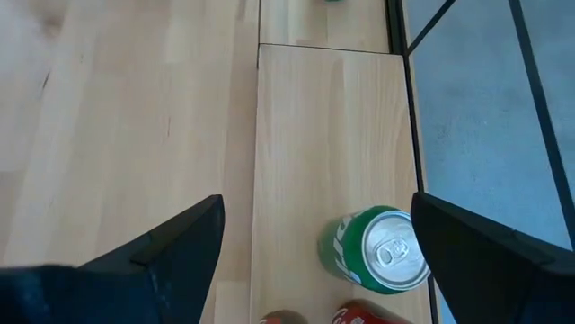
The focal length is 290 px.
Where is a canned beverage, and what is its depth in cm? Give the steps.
Pixel: (368, 247)
Edges: (357, 213), (384, 293)
Size in pixels = √((384 − 357)² + (293 − 213)²) = 84 px
Real size ≈ 5.9 cm
Distance from the camera = focal length × real size / size in pixels = 290 × 5.9 / 84 = 20.4 cm
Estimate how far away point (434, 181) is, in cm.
126.5
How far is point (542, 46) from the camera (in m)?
1.56
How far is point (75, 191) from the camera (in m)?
0.35
